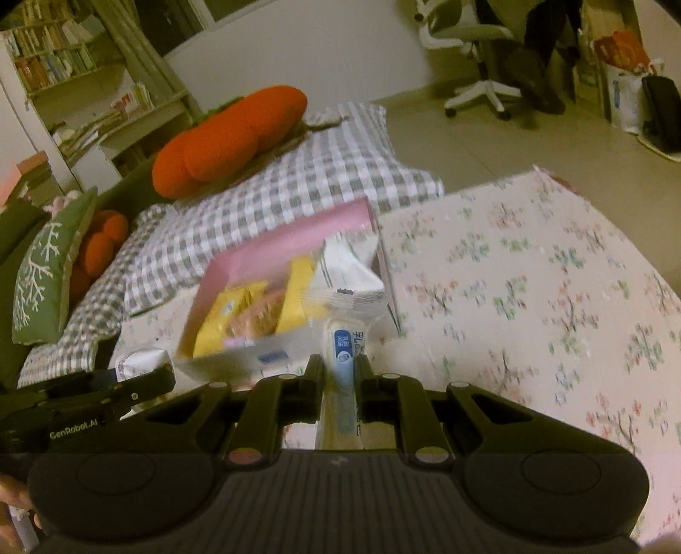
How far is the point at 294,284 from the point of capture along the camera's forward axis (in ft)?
1.071

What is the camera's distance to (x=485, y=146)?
1147mm

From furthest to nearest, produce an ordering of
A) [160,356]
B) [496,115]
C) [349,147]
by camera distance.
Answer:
1. [496,115]
2. [349,147]
3. [160,356]

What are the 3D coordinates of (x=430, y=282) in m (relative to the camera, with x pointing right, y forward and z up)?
(0.097, 0.318, 0.007)

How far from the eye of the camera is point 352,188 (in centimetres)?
43.2

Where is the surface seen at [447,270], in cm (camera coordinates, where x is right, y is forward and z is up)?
(11.7, 32.0, 2.0)

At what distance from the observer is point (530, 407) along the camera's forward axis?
193 mm

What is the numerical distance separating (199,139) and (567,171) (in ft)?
3.778

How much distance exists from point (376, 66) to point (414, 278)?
201.2cm

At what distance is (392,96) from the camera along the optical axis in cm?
185.6

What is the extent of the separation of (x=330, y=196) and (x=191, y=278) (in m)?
0.273

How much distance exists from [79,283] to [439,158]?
52.53 inches

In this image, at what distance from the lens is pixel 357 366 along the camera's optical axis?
11.6cm

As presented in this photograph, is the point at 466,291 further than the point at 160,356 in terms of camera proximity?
Yes

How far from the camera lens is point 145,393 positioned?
17.7 centimetres

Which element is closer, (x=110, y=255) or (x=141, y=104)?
(x=110, y=255)

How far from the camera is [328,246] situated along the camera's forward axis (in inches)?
11.25

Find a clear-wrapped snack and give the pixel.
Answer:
(347, 337)
